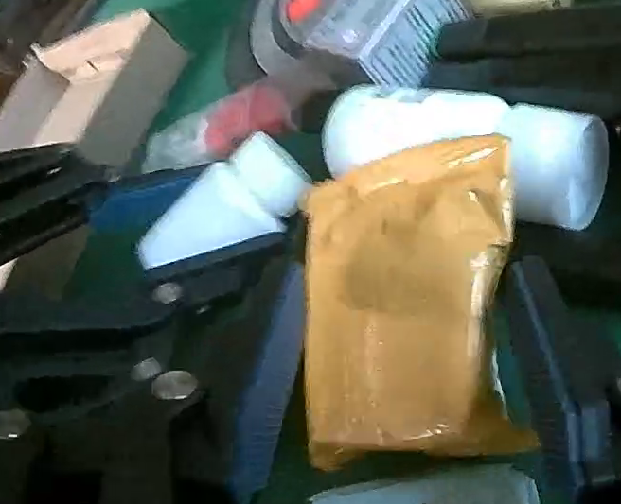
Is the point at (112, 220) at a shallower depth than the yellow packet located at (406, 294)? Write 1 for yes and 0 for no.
0
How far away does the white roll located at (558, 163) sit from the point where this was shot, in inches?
4.9 in
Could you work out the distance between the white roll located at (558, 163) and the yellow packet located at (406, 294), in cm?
4.6 cm
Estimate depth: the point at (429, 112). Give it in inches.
5.9 in
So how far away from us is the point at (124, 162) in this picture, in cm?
30.6 cm
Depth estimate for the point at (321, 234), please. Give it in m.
0.144 m
